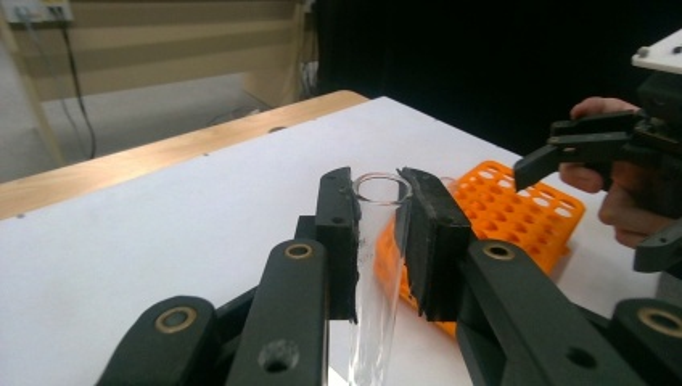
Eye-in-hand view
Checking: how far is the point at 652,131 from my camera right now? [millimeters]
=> 232mm
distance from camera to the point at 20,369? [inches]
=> 9.2in
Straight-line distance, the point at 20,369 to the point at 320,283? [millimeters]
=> 291mm
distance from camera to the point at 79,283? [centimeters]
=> 29.2cm
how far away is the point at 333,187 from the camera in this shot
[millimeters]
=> 97mm
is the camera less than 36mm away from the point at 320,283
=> no
